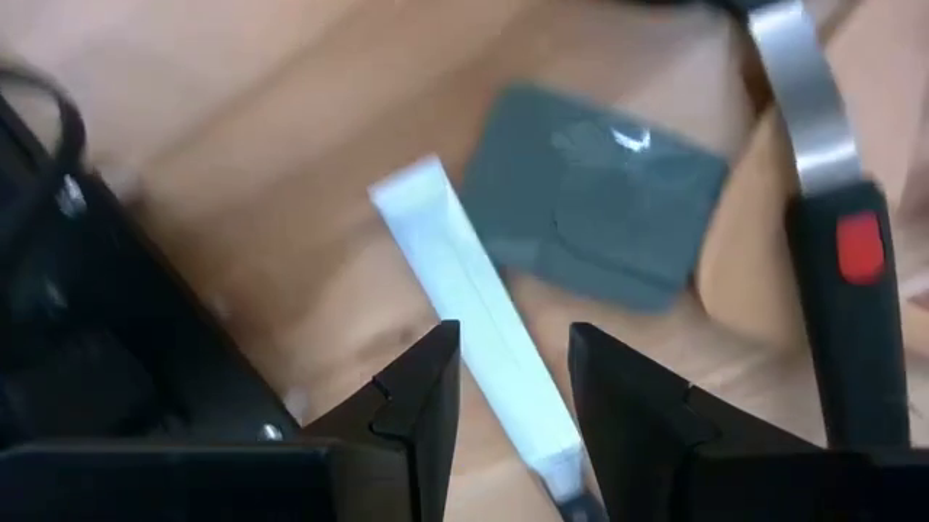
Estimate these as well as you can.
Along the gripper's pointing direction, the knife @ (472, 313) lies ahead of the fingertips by 0.075 m.
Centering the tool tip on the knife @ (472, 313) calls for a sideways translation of 0.008 m to the left.
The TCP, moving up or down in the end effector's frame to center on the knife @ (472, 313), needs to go 0.028 m down.
